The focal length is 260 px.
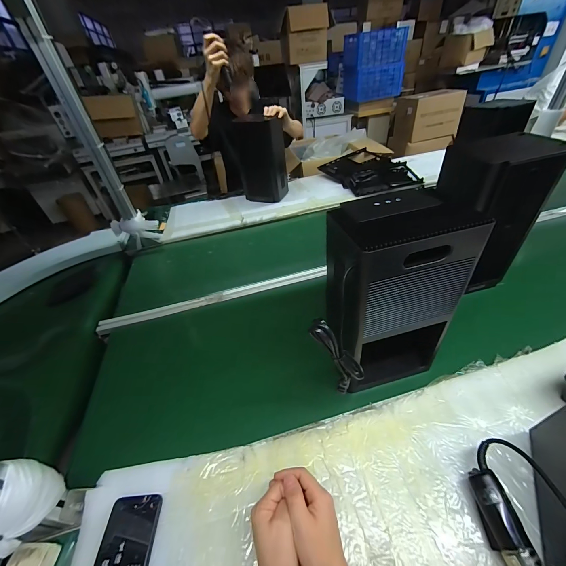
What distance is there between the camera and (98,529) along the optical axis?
397mm

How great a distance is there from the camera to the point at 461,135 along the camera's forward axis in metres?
1.002

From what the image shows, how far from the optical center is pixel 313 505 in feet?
1.119

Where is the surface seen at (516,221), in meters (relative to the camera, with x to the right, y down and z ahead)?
(0.512, -0.135, 0.574)

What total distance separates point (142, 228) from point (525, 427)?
4.007 ft

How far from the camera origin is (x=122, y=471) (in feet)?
1.480

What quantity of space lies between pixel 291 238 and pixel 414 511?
88.1cm

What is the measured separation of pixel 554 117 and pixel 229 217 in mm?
1607

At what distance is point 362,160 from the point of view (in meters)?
1.563

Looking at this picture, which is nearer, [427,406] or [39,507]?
[39,507]

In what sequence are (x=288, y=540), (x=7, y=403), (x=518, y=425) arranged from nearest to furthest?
(x=288, y=540)
(x=518, y=425)
(x=7, y=403)

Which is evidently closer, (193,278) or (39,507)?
(39,507)

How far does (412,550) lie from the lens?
0.356 m

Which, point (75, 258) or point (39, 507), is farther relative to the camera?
point (75, 258)

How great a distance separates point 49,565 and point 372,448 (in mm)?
510

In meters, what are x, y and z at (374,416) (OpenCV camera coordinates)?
(0.170, 0.247, 0.485)

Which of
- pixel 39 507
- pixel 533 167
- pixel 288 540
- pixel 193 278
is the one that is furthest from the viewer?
pixel 193 278

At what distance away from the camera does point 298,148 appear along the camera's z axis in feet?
6.847

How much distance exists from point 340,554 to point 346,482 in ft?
0.337

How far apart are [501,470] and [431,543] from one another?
16.3 cm

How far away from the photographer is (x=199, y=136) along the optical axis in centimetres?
125.6

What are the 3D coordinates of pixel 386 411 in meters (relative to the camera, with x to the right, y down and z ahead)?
(0.194, 0.240, 0.490)

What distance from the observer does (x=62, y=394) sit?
60.0cm
